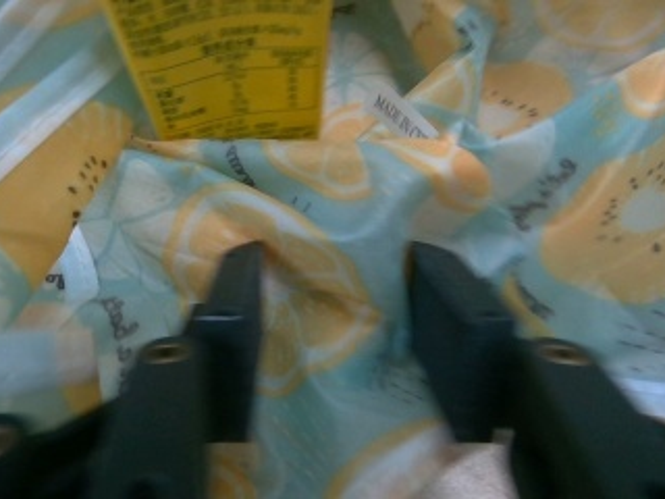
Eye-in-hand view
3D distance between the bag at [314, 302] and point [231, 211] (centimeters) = 2.7
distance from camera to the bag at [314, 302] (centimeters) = 9.8
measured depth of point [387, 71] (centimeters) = 16.9
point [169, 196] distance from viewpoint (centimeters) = 10.6
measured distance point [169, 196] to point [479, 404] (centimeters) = 8.0
